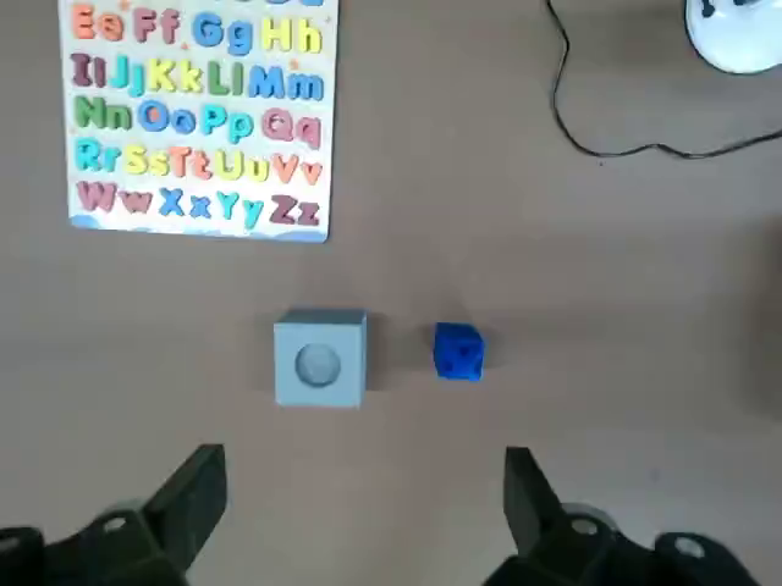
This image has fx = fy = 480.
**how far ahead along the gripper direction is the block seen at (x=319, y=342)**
13.1 inches

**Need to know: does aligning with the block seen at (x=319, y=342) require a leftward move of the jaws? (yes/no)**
yes

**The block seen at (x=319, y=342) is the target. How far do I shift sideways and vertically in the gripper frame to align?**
2.9 inches to the left / 1.4 inches down

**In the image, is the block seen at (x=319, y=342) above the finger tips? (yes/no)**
yes

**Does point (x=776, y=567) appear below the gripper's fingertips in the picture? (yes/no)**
yes

